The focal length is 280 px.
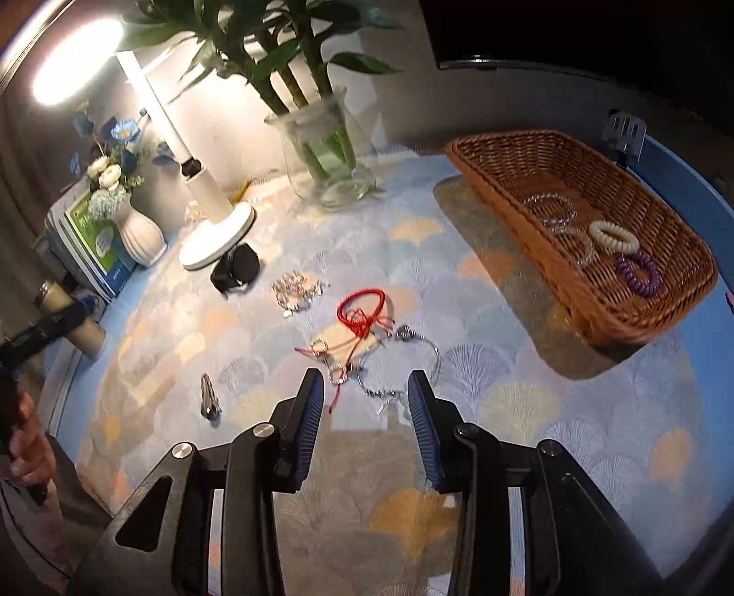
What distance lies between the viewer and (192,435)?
0.684 feet

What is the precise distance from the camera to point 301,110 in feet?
0.849

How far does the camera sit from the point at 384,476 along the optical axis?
0.512ft

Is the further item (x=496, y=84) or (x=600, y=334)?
(x=496, y=84)

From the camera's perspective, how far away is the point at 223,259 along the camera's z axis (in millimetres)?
337

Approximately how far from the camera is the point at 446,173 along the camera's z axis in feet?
1.167

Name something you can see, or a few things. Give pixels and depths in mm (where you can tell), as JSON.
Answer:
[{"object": "cream coil hair tie", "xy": [615, 236]}, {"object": "tabletop", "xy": [528, 413], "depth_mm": 153}, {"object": "red cord bracelet", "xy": [365, 307]}, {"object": "purple coil hair tie", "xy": [639, 273]}, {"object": "silver chain bracelet", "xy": [404, 367]}, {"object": "woven wicker basket", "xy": [519, 184], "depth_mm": 288}]

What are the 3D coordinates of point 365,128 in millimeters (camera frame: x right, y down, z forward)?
(0, -295, 405)

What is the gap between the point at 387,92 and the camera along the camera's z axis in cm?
35.3

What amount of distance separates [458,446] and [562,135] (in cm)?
39.8

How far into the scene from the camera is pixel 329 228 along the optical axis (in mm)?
347

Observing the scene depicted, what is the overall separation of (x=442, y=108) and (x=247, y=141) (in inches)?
13.71

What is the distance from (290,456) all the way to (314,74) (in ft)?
1.157

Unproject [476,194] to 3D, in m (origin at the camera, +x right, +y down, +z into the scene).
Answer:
(0.135, -0.134, 0.306)

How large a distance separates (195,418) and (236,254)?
19.0 cm

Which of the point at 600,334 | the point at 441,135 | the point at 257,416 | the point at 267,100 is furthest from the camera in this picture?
the point at 441,135

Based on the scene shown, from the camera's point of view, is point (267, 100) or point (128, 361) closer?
point (267, 100)

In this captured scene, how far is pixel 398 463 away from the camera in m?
0.159
